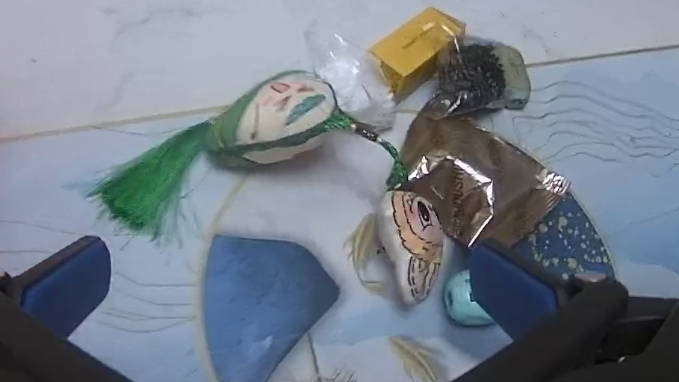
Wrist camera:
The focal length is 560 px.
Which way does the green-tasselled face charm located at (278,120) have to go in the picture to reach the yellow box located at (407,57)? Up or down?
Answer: Up
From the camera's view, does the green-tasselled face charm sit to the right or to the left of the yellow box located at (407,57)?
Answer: Left
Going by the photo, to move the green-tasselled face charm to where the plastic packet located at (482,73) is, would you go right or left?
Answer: Right
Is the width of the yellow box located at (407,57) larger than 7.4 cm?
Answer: No
